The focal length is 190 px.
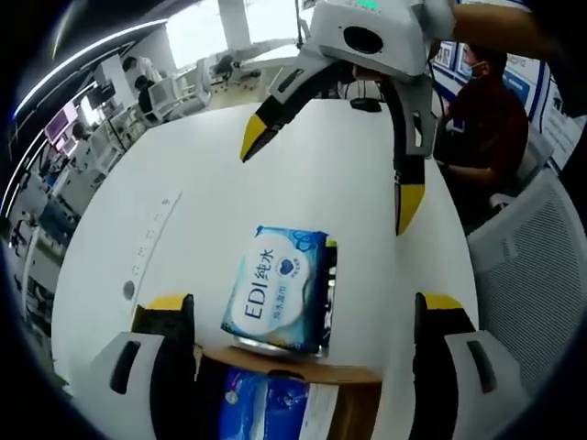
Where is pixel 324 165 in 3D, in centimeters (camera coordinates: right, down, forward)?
(4.3, -9.2, 37.4)

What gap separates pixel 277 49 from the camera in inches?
87.93

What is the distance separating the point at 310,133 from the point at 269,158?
5.11 inches

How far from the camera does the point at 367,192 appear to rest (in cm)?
32.5

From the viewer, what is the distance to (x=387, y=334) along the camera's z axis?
0.624ft

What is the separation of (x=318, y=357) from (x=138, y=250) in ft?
1.253

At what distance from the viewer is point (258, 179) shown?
36.7cm

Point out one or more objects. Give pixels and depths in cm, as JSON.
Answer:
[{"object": "pack", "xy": [278, 289], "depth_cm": 17.7}]

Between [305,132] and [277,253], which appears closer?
[277,253]

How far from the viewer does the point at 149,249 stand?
0.287 metres

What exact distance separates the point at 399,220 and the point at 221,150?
445 millimetres

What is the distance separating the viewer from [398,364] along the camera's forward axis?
162mm

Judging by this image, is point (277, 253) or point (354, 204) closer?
point (277, 253)

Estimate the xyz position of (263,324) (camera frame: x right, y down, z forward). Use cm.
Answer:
(-3.6, 10.6, 15.8)

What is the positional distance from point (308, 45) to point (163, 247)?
0.372m

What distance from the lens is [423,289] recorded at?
21.7 centimetres

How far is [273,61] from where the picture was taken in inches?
59.85

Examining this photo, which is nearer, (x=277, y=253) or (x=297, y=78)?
(x=297, y=78)
